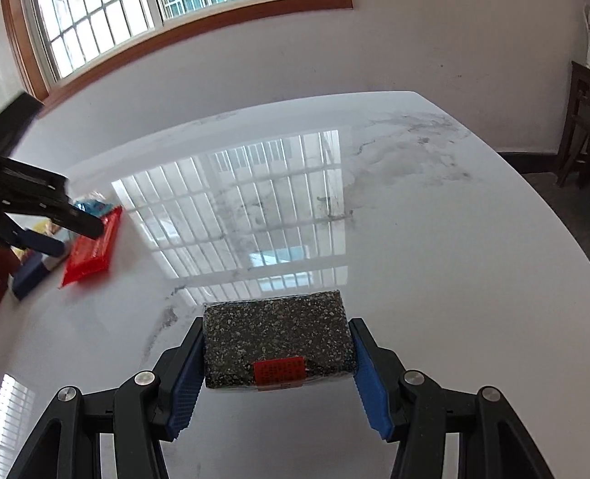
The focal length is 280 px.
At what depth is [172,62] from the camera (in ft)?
2.833

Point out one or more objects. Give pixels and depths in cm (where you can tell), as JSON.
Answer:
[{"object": "red label", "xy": [279, 372], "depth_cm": 8.6}, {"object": "wood-framed window", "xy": [170, 1]}, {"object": "red packet", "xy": [92, 252], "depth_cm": 21.6}]

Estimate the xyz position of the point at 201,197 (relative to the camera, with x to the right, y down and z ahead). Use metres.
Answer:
(-0.095, -0.043, 0.273)

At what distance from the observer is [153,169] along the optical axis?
36.8 centimetres

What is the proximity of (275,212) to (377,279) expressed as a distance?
10.5cm

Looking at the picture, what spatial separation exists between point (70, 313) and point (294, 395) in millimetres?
205

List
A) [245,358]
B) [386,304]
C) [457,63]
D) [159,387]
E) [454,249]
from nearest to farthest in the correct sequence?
[159,387] → [245,358] → [386,304] → [454,249] → [457,63]

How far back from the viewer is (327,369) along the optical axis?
3.46 inches

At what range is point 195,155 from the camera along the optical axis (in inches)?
14.49

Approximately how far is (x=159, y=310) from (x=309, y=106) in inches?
16.16

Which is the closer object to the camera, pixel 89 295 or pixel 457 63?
pixel 89 295

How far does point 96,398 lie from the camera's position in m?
0.058

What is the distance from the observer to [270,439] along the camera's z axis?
10.6cm

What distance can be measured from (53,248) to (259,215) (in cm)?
23.0

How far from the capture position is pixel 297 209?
232mm

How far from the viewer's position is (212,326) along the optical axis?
0.097 meters

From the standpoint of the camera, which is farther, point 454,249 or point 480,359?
point 454,249

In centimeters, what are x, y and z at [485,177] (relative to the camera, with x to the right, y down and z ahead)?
(19.4, -6.5, 23.2)
